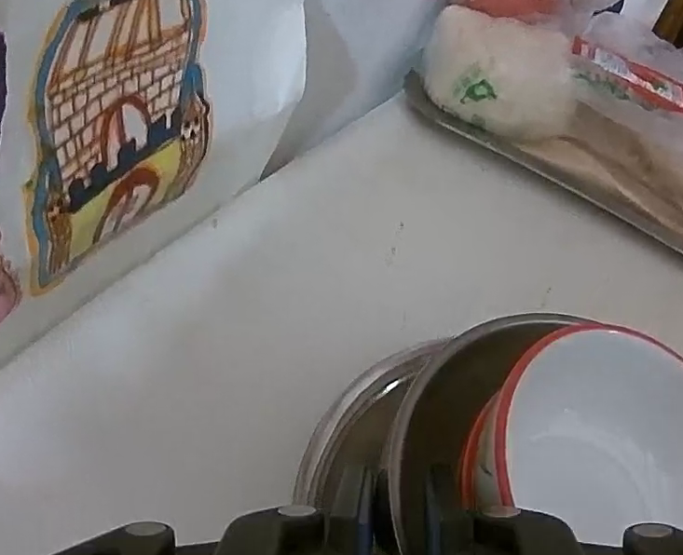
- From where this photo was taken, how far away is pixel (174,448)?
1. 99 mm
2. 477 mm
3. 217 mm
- 3.
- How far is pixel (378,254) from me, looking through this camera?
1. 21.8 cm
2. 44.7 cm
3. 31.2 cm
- 3.
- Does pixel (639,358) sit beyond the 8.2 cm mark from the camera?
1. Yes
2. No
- 1.
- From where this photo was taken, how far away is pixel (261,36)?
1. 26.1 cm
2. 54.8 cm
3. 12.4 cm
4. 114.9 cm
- 1.
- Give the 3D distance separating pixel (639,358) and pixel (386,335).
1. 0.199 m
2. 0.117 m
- 2.
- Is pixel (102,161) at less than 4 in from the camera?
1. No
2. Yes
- 1.
